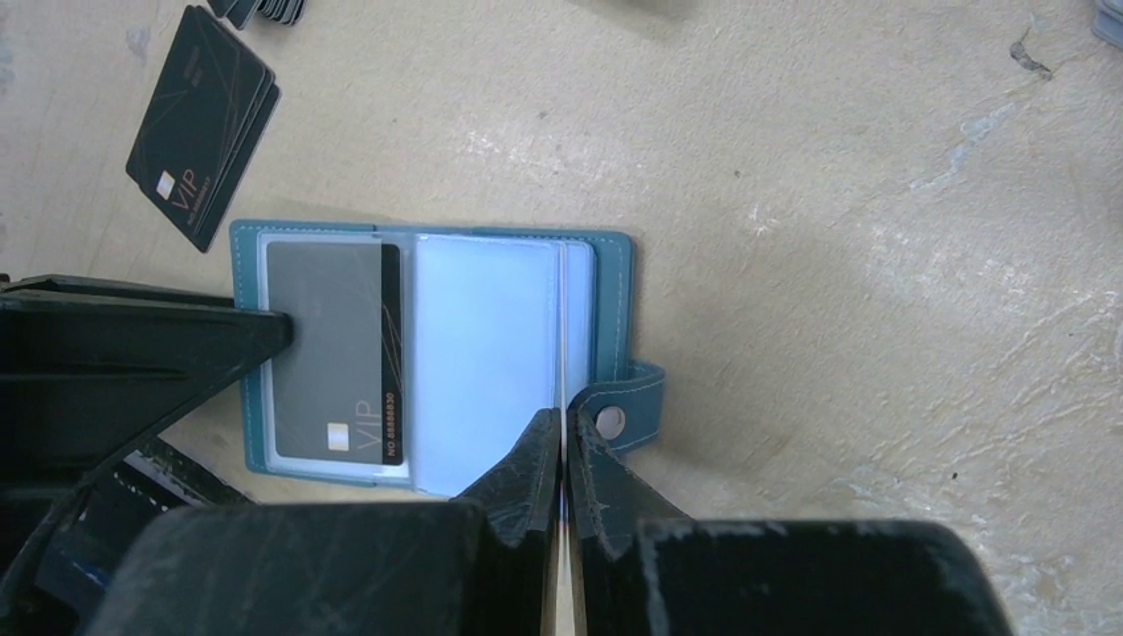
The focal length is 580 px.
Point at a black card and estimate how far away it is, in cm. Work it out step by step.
Position in the image: (212, 76)
Endpoints: (164, 212), (231, 35)
Span in pixels = √((231 - 164)² + (212 - 35)²) = 189 px
Actual span ≈ 8.7 cm
Depth = focal length × actual span / span in pixels = 580 × 8.7 / 189 = 26.7 cm
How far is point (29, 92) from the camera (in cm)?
29.4
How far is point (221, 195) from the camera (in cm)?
25.2
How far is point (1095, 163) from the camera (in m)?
0.144
